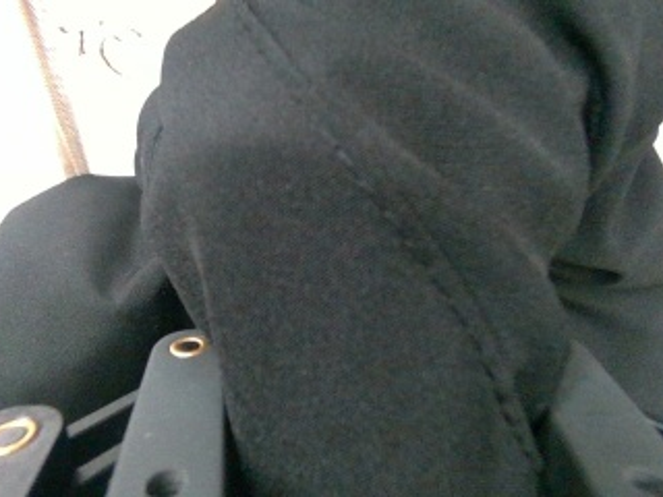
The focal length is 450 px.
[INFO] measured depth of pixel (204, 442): 2.4 in
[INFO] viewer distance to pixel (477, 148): 2.5 in
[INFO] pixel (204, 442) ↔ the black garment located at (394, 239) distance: 1.5 in
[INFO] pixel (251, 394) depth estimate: 2.5 in
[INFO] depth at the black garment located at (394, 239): 2.3 in
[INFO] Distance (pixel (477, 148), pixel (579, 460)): 1.8 in
